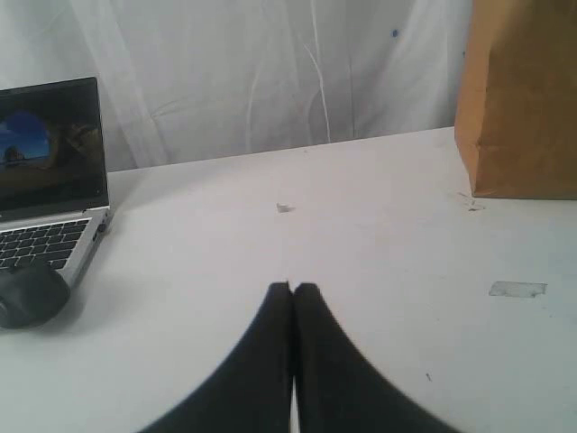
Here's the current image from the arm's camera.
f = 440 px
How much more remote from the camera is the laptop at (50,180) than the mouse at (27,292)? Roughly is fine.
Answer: Roughly 19 cm
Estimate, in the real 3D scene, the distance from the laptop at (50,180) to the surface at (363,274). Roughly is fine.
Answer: Roughly 46 cm
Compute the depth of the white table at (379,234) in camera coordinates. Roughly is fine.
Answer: Roughly 52 cm
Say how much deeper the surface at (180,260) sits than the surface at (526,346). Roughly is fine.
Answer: Roughly 16 cm
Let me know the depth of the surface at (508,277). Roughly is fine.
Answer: Roughly 44 cm
